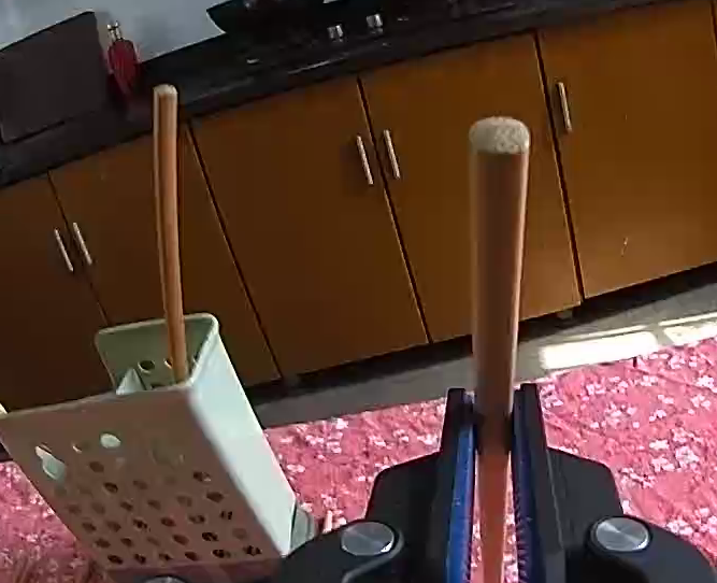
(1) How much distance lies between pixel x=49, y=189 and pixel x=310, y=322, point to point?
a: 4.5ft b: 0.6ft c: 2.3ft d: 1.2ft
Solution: c
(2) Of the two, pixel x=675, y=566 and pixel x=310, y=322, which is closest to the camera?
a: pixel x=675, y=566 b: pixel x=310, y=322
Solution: a
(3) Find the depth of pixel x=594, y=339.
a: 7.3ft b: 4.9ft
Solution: b
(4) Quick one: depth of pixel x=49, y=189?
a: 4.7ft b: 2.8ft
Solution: a
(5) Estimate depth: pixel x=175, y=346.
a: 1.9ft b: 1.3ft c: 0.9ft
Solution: c
